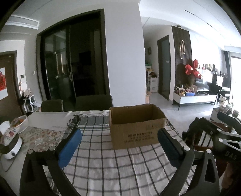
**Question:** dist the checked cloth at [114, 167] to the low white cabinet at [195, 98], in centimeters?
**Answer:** 271.7

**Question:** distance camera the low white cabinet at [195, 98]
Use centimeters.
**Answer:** 192.8

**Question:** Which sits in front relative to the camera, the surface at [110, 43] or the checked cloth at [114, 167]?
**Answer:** checked cloth at [114, 167]

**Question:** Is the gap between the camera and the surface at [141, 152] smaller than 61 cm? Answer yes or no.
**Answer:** Yes

